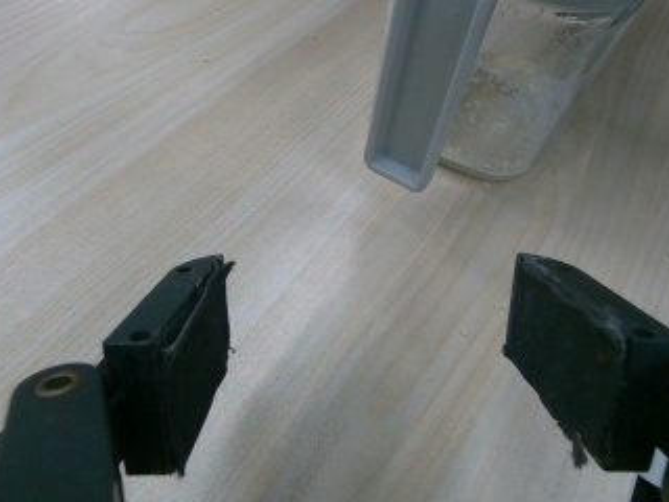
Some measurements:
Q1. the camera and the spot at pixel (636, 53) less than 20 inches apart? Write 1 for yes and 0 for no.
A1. 1

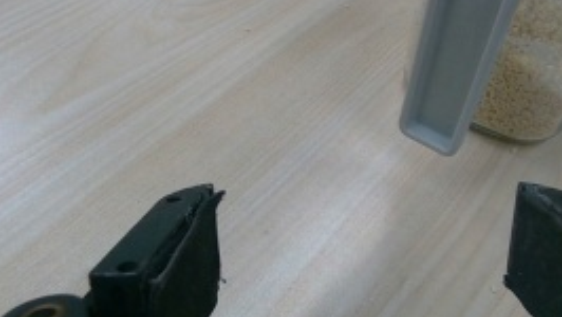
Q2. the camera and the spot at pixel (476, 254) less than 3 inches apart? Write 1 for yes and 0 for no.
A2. 0

